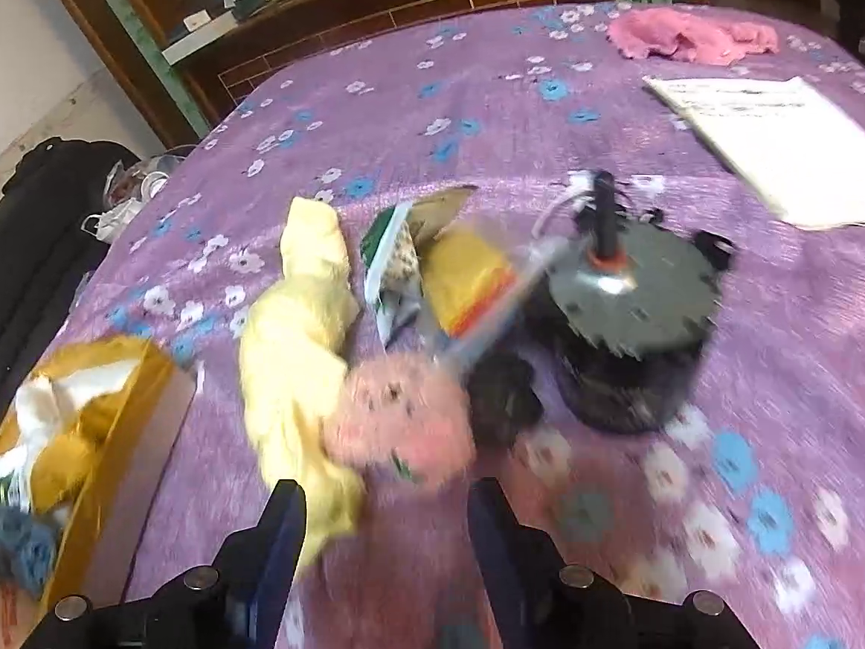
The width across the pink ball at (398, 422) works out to 5.0 cm.
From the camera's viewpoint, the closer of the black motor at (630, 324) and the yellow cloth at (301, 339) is the black motor.
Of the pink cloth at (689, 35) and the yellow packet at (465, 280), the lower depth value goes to the yellow packet.
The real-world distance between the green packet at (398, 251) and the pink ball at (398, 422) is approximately 6.0 cm.
